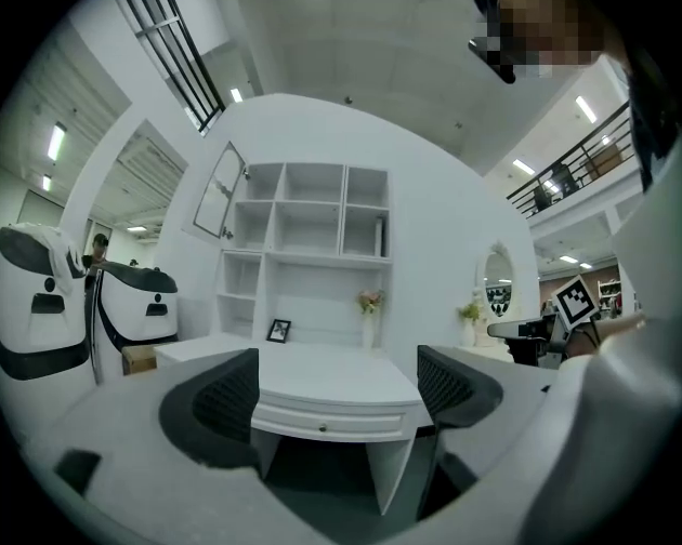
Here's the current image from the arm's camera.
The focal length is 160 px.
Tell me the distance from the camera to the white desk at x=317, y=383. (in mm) 488
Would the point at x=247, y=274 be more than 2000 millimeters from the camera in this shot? No
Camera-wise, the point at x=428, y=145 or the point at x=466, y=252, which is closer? point at x=466, y=252
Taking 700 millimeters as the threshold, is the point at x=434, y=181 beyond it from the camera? Yes
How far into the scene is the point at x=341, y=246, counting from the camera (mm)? 861
